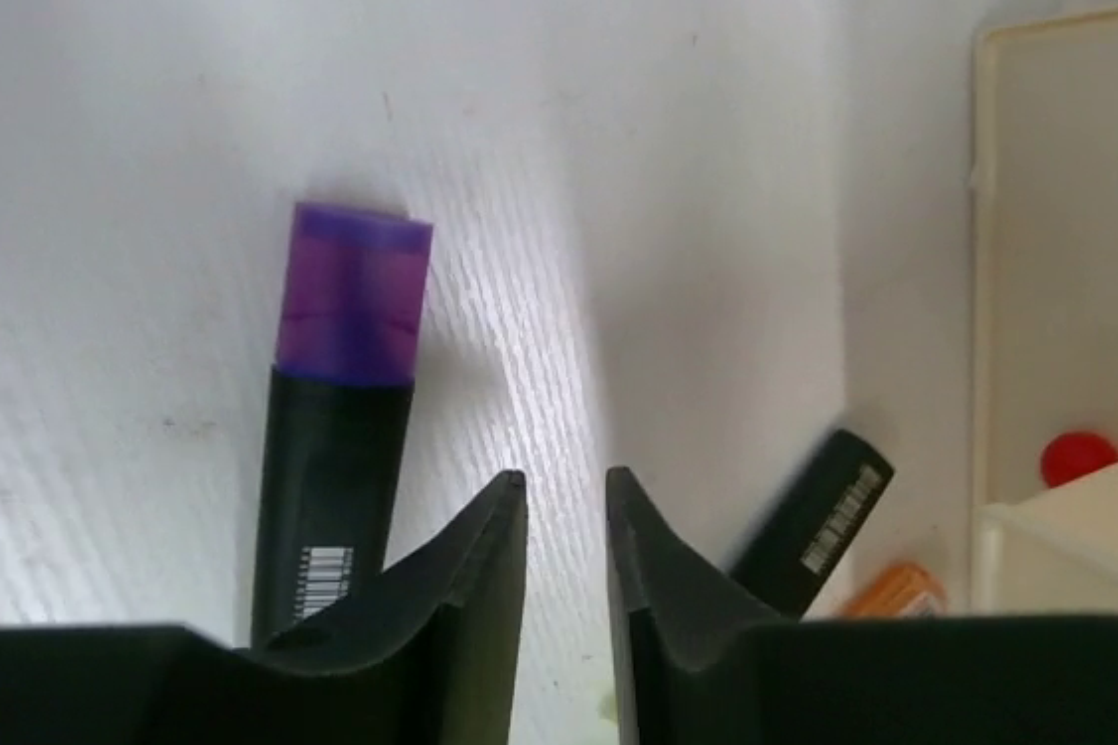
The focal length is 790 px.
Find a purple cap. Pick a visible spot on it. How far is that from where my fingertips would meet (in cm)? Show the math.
Where the fingertips would meet: at (566, 484), depth ≈ 14.9 cm
Purple cap: at (358, 263), depth ≈ 14.9 cm
Ahead = object depth − fingertip depth = 14.9 − 14.9 = 0.0 cm
Right of the fingertips ≈ -4.0 cm
Down from the fingertips ≈ -4.2 cm
Total distance = √(ahead² + right² + down²) = √(0.0² + (-4.0)² + (-4.2)²) = 5.8 cm
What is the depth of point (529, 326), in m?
0.18
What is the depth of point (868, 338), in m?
0.22
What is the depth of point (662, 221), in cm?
18.3
